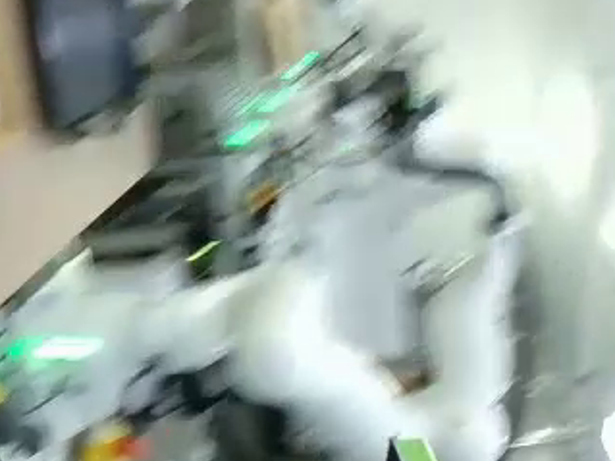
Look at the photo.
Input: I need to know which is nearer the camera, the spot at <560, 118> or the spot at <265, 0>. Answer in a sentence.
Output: Between the spot at <560, 118> and the spot at <265, 0>, the lens is nearest to the spot at <265, 0>.
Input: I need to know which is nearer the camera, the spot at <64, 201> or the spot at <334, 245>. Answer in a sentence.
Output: Between the spot at <64, 201> and the spot at <334, 245>, the lens is nearest to the spot at <64, 201>.
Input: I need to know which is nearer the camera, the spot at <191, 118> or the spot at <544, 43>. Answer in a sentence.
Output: Between the spot at <191, 118> and the spot at <544, 43>, the lens is nearest to the spot at <191, 118>.
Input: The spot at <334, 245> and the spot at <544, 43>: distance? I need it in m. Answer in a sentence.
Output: distance from the spot at <334, 245> to the spot at <544, 43> is roughly 2.73 meters
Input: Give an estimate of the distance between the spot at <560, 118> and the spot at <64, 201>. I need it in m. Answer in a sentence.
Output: The spot at <64, 201> lies at a distance from the spot at <560, 118> of about 4.27 meters.
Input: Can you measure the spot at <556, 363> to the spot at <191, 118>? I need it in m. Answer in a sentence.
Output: Taking depth into account, the spot at <556, 363> and the spot at <191, 118> are 3.14 meters apart.
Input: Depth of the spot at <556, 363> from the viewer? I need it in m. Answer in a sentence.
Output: In this image, the depth of the spot at <556, 363> is roughly 4.57 meters.
